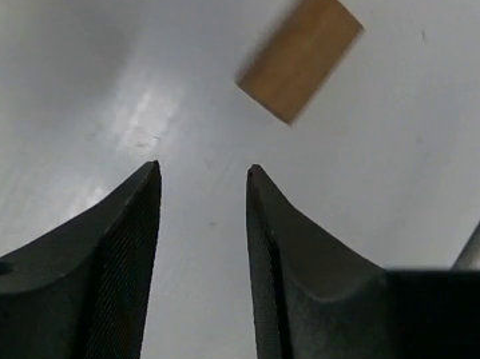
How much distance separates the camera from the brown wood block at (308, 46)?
238 millimetres.

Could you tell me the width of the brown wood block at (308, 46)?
32 millimetres.

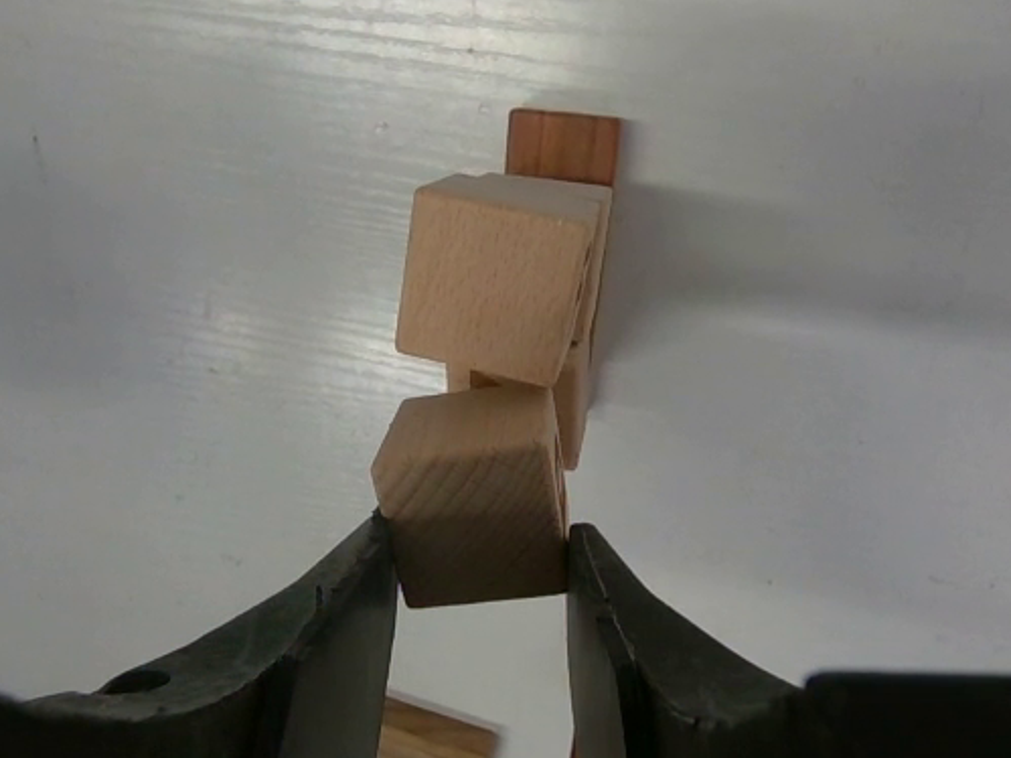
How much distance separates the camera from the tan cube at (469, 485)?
133 millimetres.

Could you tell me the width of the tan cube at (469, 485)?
32 millimetres.

